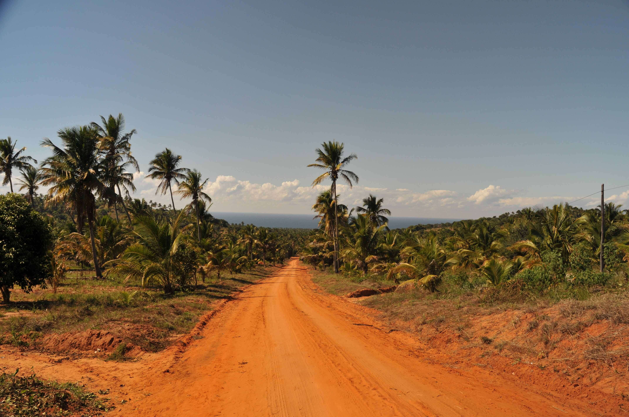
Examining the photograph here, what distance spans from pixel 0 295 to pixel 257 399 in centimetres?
1365

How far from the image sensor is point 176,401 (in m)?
4.84

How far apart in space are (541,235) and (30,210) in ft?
72.7

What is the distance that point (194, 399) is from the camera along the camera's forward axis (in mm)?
4910

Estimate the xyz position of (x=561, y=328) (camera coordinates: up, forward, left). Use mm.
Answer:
(-2606, 6199, -5343)

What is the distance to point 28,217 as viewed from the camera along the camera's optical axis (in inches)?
406

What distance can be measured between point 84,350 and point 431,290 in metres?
12.9

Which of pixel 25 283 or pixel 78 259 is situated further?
pixel 78 259

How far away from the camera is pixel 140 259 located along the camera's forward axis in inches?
543

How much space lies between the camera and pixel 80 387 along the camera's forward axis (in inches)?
192

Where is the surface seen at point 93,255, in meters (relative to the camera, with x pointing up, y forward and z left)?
(-2.93, 17.72, 13.64)

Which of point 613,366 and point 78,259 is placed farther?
point 78,259

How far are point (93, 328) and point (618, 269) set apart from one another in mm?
17347

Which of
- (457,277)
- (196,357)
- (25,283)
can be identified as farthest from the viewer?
(457,277)

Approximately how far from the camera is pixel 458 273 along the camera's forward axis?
14.3 m

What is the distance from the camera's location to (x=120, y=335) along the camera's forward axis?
286 inches

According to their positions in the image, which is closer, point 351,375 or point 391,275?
point 351,375

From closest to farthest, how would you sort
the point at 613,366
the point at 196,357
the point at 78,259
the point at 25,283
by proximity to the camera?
the point at 613,366 < the point at 196,357 < the point at 25,283 < the point at 78,259

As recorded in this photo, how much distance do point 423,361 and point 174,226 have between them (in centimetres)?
1288

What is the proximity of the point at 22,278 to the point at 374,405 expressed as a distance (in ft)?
40.4

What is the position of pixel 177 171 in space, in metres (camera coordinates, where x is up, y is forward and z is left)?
(3.52, 27.38, 13.05)

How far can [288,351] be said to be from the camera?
23.9ft

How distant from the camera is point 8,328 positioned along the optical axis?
23.2ft
